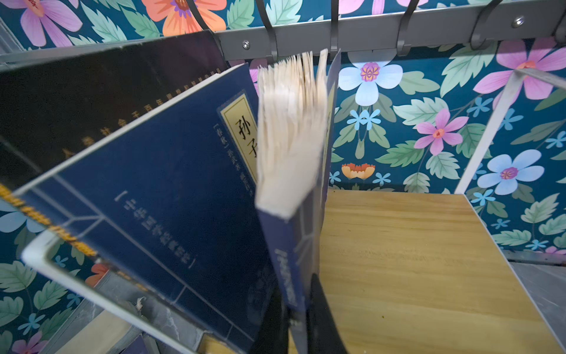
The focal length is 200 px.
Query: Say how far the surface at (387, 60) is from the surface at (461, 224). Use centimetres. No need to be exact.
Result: 22 centimeters.
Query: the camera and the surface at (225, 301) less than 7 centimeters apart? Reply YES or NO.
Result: NO.
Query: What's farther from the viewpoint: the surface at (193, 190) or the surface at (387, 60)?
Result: The surface at (387, 60).
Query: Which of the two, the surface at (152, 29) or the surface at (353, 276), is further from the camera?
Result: The surface at (152, 29).
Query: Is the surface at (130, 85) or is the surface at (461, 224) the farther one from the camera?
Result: The surface at (461, 224).
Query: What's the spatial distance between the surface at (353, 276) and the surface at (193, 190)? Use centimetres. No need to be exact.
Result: 18 centimeters.
